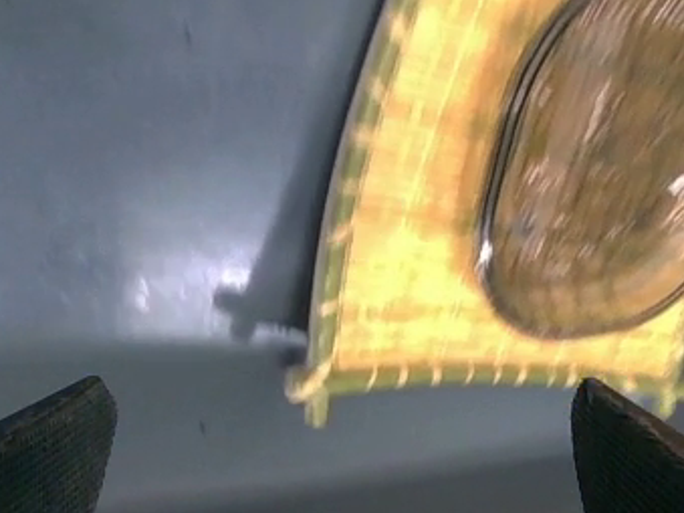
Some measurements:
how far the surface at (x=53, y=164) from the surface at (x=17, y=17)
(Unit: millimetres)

I'd say 38 millimetres.

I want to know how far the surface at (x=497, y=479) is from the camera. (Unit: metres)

0.365 metres.

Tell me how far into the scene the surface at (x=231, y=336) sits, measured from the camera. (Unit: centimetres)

About 26.1 centimetres from the camera.

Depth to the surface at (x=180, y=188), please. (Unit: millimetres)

About 231 millimetres from the camera.

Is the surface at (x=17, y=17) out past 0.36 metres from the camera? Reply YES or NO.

NO

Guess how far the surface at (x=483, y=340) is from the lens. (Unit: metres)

I'd estimate 0.306 metres.

